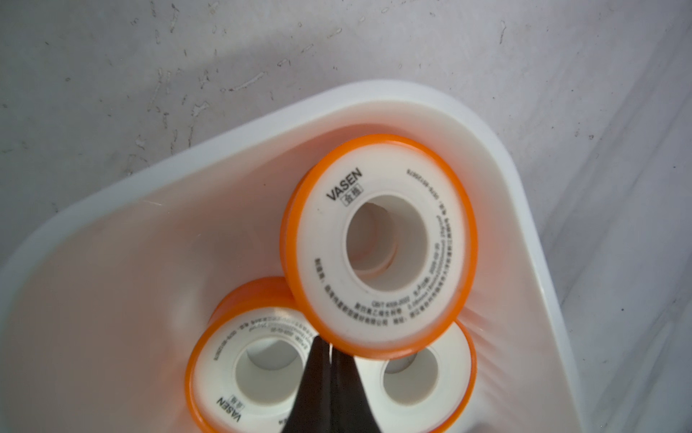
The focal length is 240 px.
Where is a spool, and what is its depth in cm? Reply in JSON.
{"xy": [342, 233], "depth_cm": 8.1}
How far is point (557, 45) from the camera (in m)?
0.15
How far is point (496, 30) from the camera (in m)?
0.14
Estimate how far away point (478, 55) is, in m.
0.14
